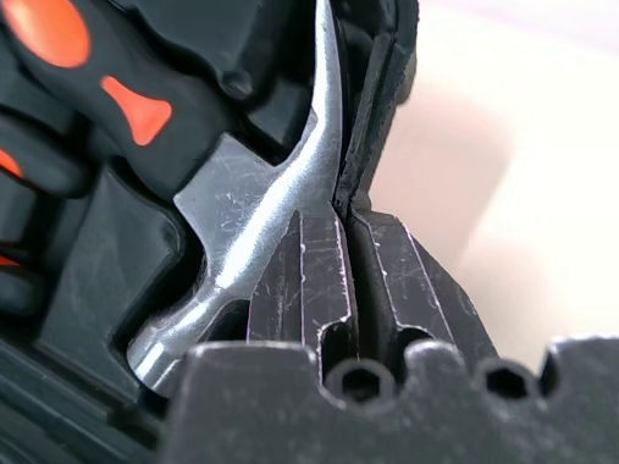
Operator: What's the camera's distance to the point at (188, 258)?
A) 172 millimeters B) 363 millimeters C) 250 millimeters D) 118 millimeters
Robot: D) 118 millimeters
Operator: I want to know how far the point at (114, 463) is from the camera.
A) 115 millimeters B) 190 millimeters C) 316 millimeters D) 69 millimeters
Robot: A) 115 millimeters
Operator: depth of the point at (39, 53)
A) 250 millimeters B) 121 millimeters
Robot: B) 121 millimeters
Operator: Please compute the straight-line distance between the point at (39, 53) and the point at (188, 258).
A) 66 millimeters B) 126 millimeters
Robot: A) 66 millimeters
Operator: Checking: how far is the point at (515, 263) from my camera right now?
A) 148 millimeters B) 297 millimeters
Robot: A) 148 millimeters
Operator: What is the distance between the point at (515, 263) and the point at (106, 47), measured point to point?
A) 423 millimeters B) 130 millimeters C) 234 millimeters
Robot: B) 130 millimeters
